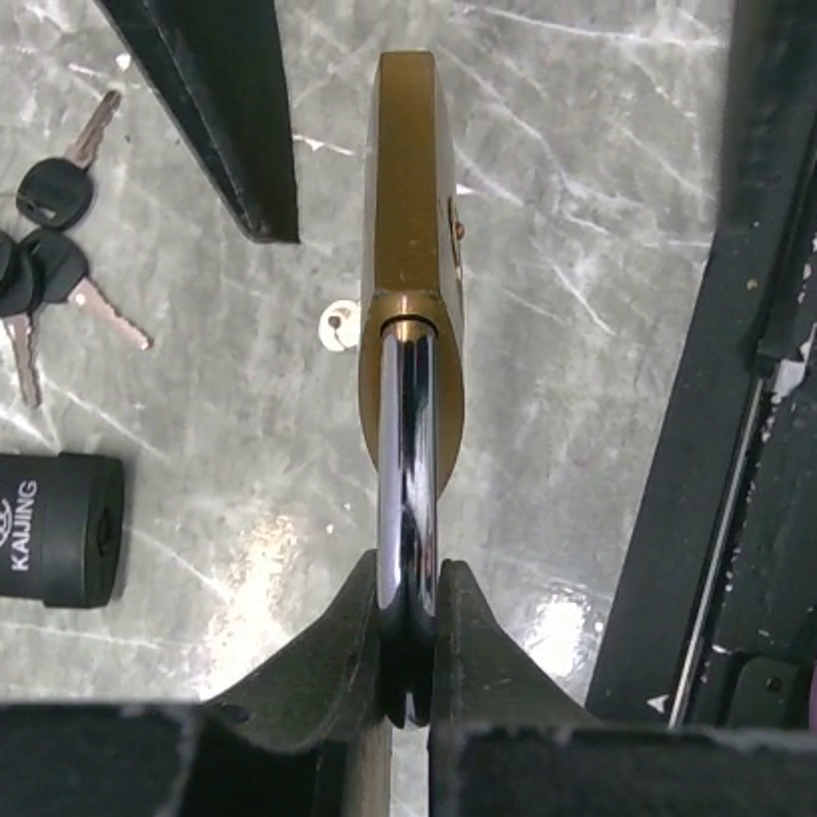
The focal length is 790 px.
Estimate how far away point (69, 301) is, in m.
0.31
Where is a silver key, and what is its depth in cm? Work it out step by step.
Pixel: (81, 155)
Edges: (74, 164), (119, 98)
Size in the image = sqrt((119 - 74)**2 + (164 - 98)**2) = 80 px
Real size ~ 3.3 cm
Distance from the camera = focal length * real size / size in the image = 790 * 3.3 / 80 = 32.6 cm
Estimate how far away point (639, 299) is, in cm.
32.6
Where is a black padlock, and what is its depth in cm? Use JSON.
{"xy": [41, 535], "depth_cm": 27.7}
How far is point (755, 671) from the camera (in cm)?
31.2
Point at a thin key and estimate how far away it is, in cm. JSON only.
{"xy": [57, 259], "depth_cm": 30.5}
